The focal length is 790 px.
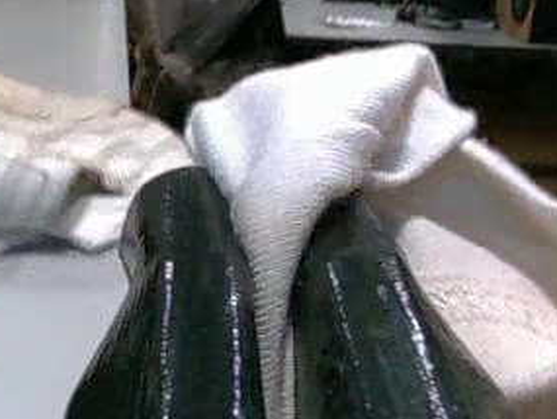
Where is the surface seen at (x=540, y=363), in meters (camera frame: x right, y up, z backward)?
(0.033, -0.020, -0.108)

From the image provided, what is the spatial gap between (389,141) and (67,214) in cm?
38.6

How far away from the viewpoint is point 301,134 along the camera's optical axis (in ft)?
0.288

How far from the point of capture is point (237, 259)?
2.91 inches

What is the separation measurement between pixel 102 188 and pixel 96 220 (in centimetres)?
3.5

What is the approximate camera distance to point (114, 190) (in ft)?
1.643

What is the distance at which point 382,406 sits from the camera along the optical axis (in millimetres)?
63

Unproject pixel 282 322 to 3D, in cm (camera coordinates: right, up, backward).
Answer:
(0.0, -1.0, -7.6)

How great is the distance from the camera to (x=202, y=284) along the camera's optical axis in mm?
69

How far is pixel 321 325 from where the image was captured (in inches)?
2.74

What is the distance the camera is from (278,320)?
0.075m

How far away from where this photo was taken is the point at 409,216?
11.3 cm

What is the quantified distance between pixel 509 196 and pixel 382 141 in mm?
28

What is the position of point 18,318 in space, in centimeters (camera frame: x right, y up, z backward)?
(-12.3, -5.2, -36.8)

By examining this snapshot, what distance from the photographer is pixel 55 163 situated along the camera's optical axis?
1.470 feet
